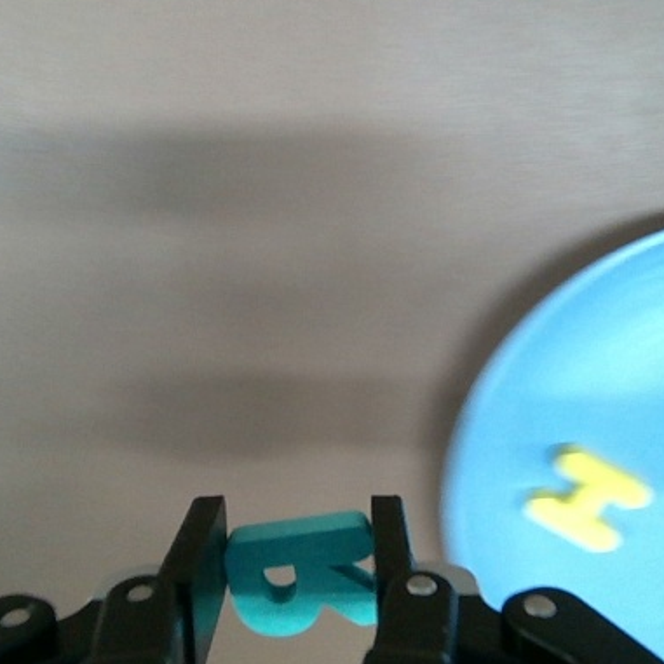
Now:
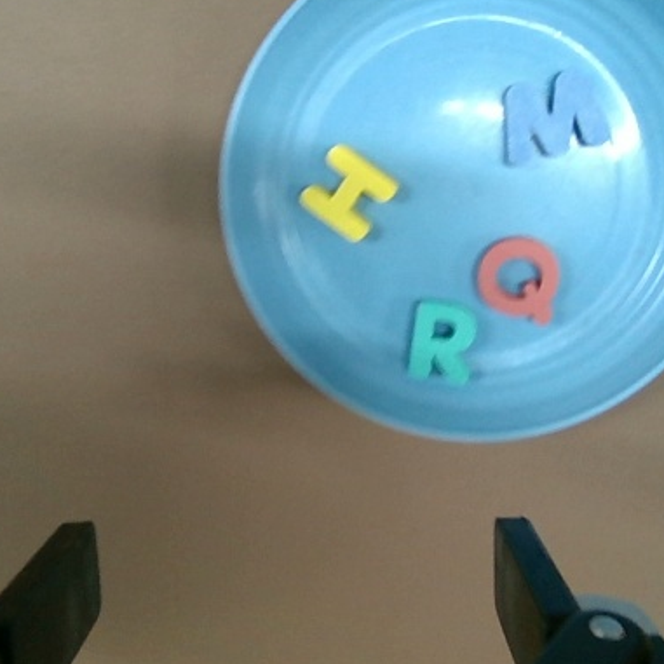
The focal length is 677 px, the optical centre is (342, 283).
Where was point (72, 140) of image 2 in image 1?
[234, 455]
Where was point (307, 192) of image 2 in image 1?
[537, 500]
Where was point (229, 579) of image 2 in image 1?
out of view
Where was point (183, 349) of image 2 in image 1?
out of view
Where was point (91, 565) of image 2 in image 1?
on the gripper
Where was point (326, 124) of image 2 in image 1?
[553, 422]
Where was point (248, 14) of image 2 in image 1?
[442, 304]
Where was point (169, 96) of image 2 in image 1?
[352, 400]
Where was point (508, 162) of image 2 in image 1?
out of view
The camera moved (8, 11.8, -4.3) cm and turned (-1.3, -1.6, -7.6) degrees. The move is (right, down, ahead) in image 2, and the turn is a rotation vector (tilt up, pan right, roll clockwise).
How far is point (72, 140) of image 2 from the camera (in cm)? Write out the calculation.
In image 1: (234, 455)
Lens distortion: small
With the camera's turn undone = (234, 455) rotated by (1.3, 1.6, 7.6) degrees = (233, 424)
Disparity in y = 424 - 140 = 284 px
Pixels from centre = 424 - 283 = 141 px
Depth = (focal length · move down - pixels from centre · move ahead) / disparity = (677 · 11.8 - 141 · (-4.3)) / 284 = (7988.6 - (-606.3)) / 284 = 8594.9 / 284 = 30.3 cm
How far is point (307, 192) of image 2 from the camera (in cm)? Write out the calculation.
In image 1: (537, 500)
Lens distortion: small
With the camera's turn undone = (537, 500) rotated by (1.3, 1.6, 7.6) degrees = (527, 510)
Disparity in y = 510 - 192 = 318 px
Pixels from centre = 510 - 283 = 227 px
Depth = (focal length · move down - pixels from centre · move ahead) / disparity = (677 · 11.8 - 227 · (-4.3)) / 318 = (7988.6 - (-976.1)) / 318 = 8964.7 / 318 = 28.2 cm
